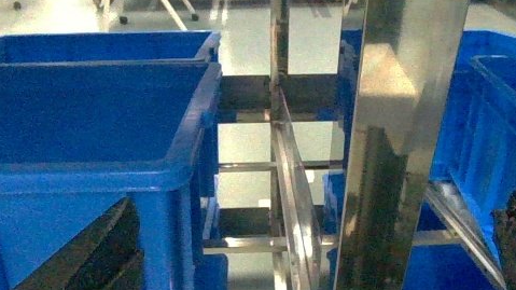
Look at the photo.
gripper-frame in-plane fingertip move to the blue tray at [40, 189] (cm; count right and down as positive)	(-16.0, 10.8)
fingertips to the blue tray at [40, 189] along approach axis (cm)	13.6
